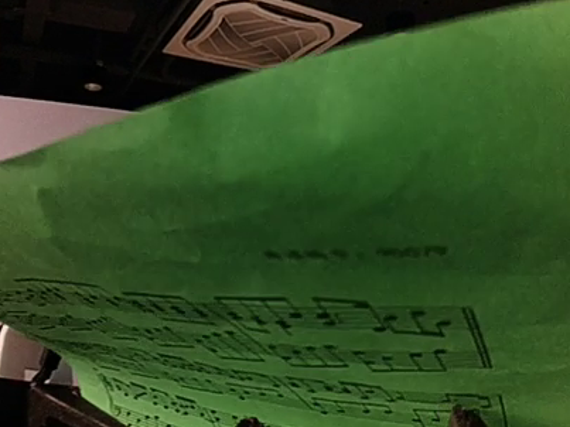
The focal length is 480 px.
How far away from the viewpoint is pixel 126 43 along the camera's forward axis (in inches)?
124.99

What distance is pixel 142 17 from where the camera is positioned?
2879mm

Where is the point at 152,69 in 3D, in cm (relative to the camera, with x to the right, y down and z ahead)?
(-101.0, -104.8, 340.6)

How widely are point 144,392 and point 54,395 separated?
2.29 inches

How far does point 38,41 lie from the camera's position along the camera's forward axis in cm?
298.3

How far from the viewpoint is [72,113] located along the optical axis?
72.7 centimetres

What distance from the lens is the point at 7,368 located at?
21.8 centimetres

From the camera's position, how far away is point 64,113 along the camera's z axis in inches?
28.37

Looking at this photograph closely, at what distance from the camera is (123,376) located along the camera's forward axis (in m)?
0.18

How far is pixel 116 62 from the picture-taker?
133.18 inches

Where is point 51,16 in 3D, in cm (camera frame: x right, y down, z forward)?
(-151.3, -120.5, 264.7)

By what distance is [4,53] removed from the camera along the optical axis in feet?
9.94

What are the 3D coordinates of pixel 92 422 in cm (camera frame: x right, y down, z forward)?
(-8.5, 9.0, 18.6)

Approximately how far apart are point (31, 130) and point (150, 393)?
25.77 inches
